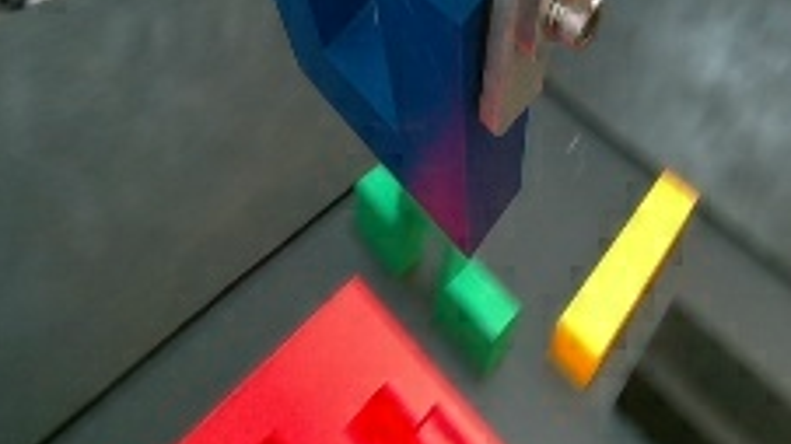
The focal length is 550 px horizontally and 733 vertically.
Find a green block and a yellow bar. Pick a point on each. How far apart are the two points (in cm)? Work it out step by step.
Green block: pixel (390, 225), depth ≈ 46.1 cm
Yellow bar: pixel (593, 319), depth ≈ 44.2 cm
Difference across the image ≈ 17.4 cm
Depth difference = 46.1 - 44.2 = 1.9 cm
Distance = √(difference across the image² + depth difference²) = √(17.4² + 1.9²) = 17.5 cm
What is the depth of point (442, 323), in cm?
46.5
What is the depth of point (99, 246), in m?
0.397
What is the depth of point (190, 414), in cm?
39.7
